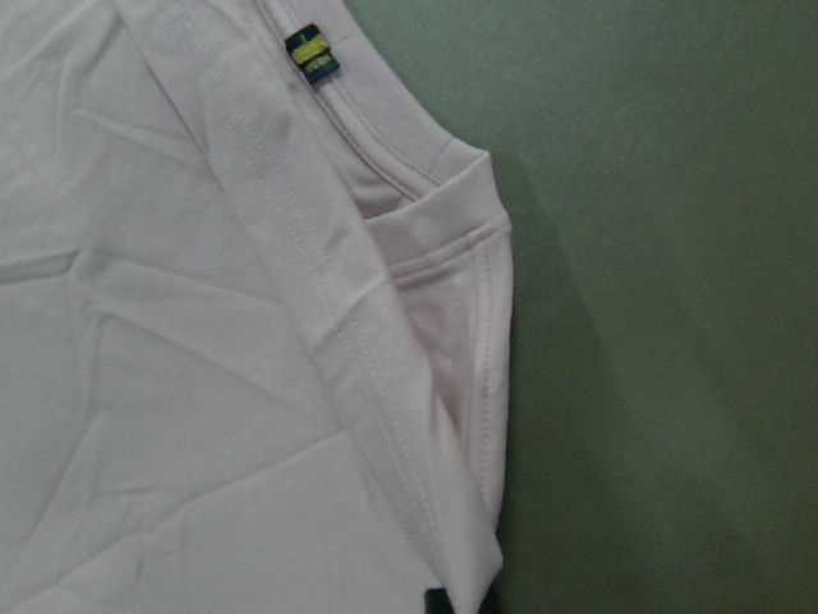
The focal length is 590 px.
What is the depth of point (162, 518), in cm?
19.9
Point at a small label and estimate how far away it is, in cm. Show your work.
Position in the image: (311, 53)
Endpoints: (298, 30), (326, 77)
Size in the image = √((326 - 298)² + (77 - 30)²) = 55 px
Real size ≈ 1.8 cm
Distance from the camera = focal length × real size / size in the image = 590 × 1.8 / 55 = 19.3 cm
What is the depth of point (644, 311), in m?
0.18
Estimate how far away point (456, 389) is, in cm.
18.2
